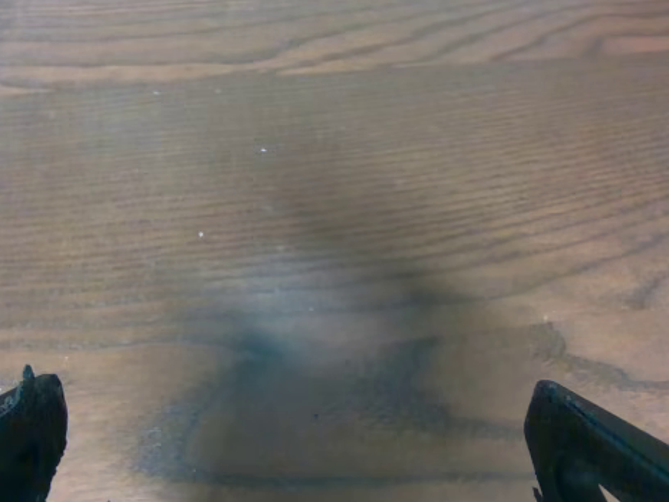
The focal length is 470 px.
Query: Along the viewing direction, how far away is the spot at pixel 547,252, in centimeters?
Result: 24.1 cm
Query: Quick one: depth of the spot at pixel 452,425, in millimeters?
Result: 194 mm
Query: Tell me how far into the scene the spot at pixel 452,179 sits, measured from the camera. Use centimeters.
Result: 25.9 cm
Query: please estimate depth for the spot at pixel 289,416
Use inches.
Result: 7.4 in
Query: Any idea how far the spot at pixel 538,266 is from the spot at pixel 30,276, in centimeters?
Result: 24.3 cm
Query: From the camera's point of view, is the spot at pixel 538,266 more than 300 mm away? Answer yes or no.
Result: No
